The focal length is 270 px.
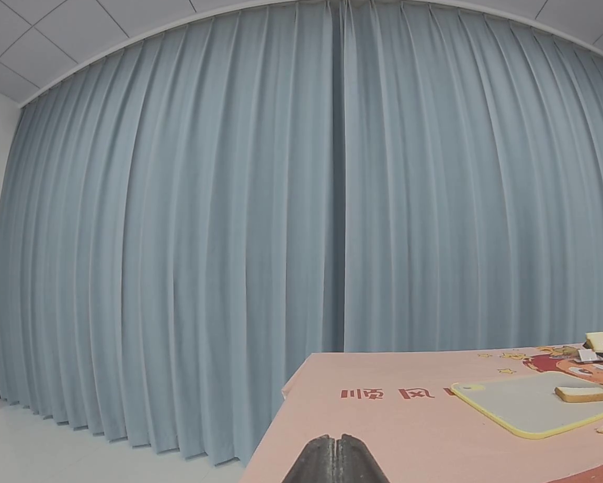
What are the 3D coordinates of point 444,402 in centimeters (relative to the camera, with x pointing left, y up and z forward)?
(-20.0, -21.8, 30.1)

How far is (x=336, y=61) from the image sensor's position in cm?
148.6

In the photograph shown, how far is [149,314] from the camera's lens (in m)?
1.333

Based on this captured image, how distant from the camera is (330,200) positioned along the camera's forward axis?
4.161ft

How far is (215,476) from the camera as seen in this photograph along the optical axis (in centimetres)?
97.4

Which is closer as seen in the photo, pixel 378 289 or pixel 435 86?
pixel 378 289

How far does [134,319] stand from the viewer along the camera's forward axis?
135.0 centimetres

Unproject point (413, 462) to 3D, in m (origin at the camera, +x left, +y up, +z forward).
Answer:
(-0.099, -0.192, 0.175)

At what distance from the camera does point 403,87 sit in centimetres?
139.4

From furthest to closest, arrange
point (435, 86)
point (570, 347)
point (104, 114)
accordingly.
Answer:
point (104, 114) > point (435, 86) > point (570, 347)

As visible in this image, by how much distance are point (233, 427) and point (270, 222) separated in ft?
3.508

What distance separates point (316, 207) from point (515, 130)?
46.56 inches

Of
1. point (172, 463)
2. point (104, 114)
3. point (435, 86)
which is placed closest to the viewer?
point (172, 463)

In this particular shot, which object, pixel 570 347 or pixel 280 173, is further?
pixel 280 173

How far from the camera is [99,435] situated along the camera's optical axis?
123.4 cm

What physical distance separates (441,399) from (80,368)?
2004mm

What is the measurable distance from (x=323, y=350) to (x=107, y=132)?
198.8 centimetres

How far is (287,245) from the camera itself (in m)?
1.263

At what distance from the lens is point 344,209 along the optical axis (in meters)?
1.259

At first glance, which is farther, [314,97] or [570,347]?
[314,97]

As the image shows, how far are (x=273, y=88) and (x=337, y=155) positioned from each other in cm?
59.5

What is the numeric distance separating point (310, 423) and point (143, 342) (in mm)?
1380

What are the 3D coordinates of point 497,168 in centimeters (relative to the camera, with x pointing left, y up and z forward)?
(-97.7, 41.9, 119.4)
